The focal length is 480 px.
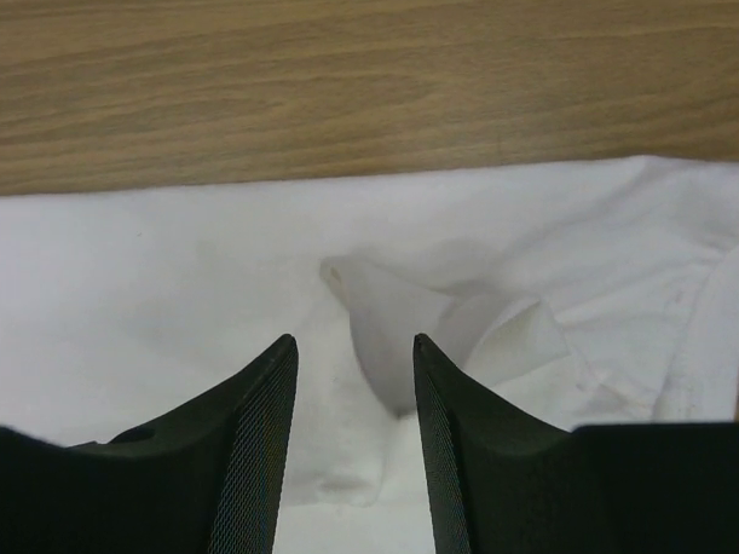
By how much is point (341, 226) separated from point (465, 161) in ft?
0.200

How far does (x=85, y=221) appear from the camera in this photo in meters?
0.204

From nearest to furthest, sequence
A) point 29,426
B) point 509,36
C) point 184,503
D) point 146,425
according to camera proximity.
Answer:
point 184,503 → point 146,425 → point 509,36 → point 29,426

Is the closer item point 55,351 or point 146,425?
point 146,425

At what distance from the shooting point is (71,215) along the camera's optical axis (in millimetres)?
204

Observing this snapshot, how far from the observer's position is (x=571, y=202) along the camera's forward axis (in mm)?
209

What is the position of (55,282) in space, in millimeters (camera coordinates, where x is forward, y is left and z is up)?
(208, 139, -2)

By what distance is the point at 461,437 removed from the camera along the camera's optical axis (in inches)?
2.84

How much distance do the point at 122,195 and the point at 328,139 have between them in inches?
3.64

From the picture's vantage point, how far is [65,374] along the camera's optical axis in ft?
0.706

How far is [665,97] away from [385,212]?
13.1 centimetres

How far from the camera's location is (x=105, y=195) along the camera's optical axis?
206 mm

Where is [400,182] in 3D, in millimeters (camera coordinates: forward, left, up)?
(207, -14, 41)

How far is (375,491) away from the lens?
0.208m

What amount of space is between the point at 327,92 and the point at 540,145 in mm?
95

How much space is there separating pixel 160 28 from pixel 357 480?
206 mm

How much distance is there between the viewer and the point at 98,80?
199 mm

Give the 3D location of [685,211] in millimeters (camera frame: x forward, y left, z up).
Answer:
(211, -142, 30)

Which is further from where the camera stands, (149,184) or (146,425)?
(149,184)

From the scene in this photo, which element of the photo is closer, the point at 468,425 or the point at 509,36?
the point at 468,425

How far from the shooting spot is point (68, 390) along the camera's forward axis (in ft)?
0.709

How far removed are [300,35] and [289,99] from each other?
0.086 ft

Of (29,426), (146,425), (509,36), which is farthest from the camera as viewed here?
(29,426)
